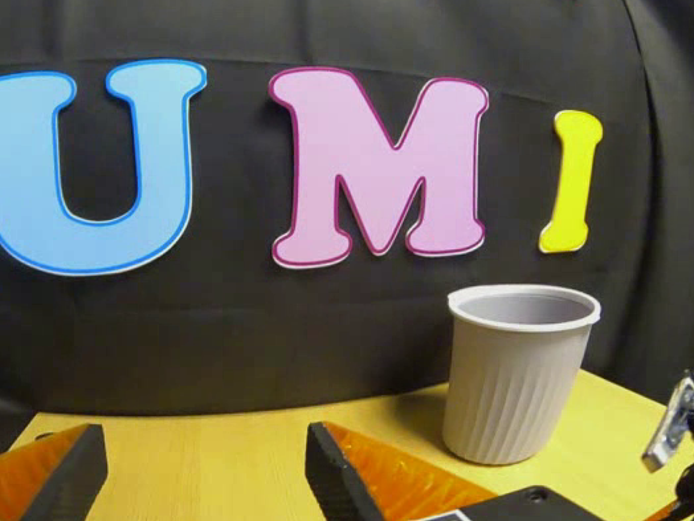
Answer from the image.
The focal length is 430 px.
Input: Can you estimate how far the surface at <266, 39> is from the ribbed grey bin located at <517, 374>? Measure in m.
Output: 0.466 m.
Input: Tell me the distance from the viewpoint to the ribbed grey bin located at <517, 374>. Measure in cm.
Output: 40.0 cm.
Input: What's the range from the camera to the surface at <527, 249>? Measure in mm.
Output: 598 mm.
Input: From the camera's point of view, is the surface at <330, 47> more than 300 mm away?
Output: Yep.
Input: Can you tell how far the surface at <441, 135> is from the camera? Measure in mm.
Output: 489 mm.
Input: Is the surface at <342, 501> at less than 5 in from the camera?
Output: Yep.
